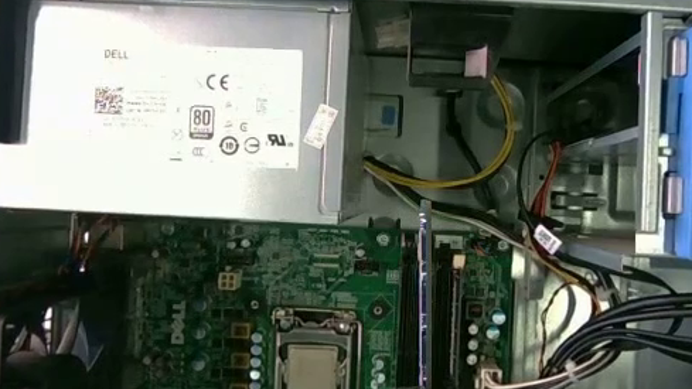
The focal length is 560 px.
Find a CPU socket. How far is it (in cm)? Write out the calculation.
Location: (317, 341)
Edge pixels: (275, 365), (352, 369)
Apparent size = sqrt((352 - 275)**2 + (369 - 365)**2) = 77 px
True size ~ 4.6 cm
Distance = focal length * true size / apparent size = 560 * 4.6 / 77 = 33.5 cm
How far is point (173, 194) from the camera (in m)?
0.201
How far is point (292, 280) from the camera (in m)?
0.341
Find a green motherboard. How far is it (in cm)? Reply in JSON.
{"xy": [263, 326], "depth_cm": 33.9}
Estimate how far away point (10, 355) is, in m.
0.208
